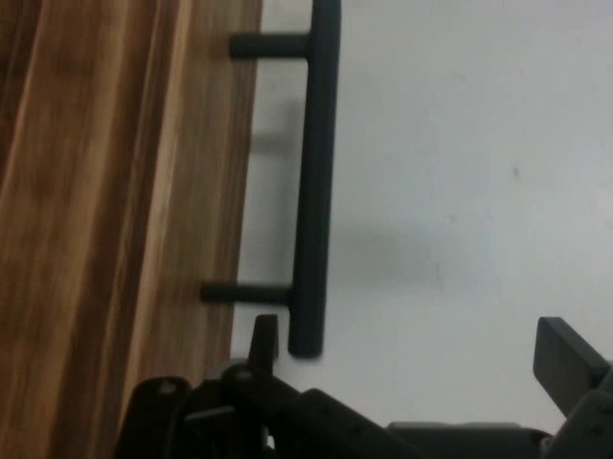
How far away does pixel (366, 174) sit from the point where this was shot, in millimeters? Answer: roughly 346 millimeters
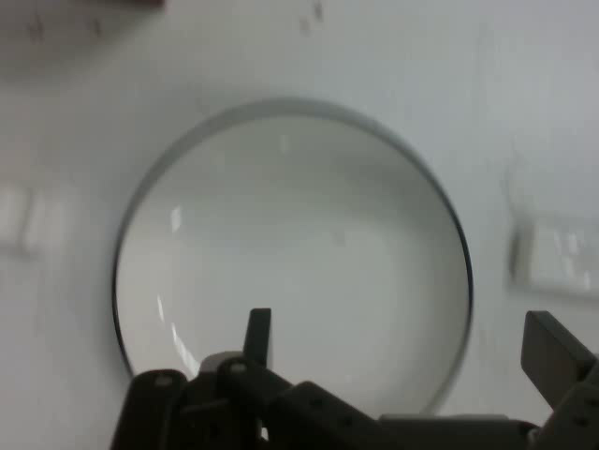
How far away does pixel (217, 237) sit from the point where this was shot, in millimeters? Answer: roughly 339 millimeters
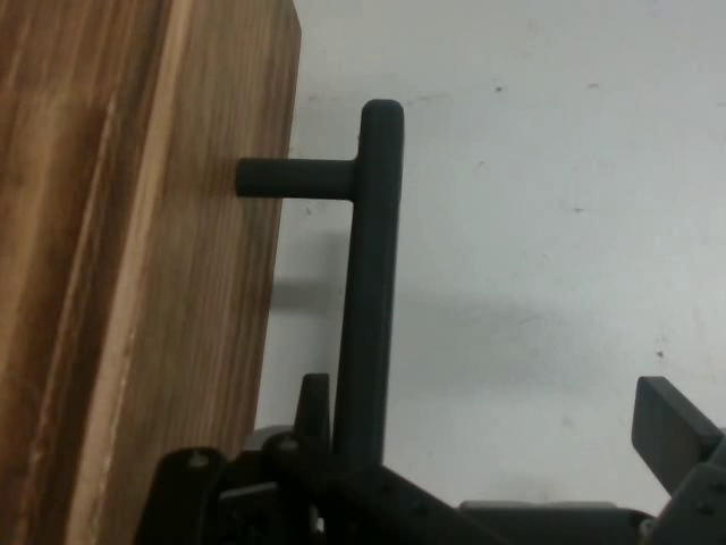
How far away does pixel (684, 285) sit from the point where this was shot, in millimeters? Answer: roughly 277 millimeters
